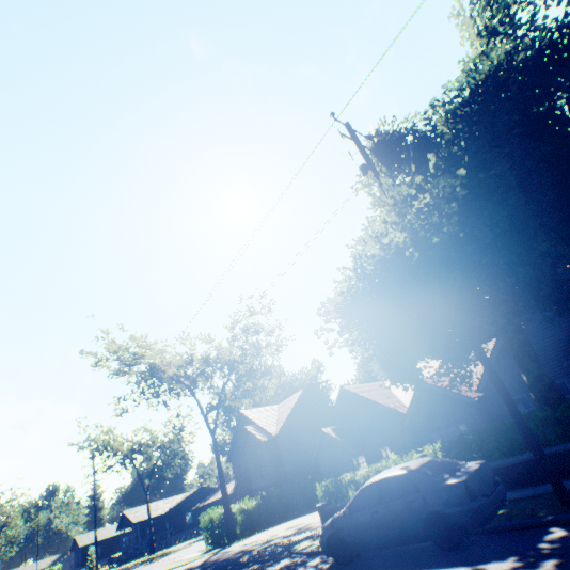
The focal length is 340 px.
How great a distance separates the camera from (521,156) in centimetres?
949

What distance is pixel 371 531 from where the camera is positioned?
7.64 meters

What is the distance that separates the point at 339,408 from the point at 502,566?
77.1 feet

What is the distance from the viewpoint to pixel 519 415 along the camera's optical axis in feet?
22.7

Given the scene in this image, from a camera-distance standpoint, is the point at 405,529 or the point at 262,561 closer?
the point at 405,529

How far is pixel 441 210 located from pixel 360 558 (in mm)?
9079

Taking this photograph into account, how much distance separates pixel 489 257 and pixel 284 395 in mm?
68017

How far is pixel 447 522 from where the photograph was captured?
6507 millimetres

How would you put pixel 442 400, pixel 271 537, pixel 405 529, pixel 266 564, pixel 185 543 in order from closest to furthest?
pixel 405 529 → pixel 266 564 → pixel 271 537 → pixel 442 400 → pixel 185 543

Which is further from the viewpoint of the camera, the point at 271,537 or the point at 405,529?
the point at 271,537

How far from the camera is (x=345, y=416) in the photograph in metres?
27.1

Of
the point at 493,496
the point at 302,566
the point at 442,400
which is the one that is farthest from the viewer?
the point at 442,400

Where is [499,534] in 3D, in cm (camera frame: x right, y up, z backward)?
(430, -502, -637)

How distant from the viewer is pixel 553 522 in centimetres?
583

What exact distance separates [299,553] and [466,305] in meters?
9.95

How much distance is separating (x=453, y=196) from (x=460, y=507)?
7.18 meters

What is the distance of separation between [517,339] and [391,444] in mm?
14951

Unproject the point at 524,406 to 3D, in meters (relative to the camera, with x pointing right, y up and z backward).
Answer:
(18.94, -9.63, -25.57)

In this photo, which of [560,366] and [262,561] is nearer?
[262,561]

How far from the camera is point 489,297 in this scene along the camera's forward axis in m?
10.7

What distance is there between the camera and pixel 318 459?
27314 mm

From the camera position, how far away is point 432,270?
29.1ft

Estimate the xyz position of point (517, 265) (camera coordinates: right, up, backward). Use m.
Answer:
(6.58, 0.53, -9.42)
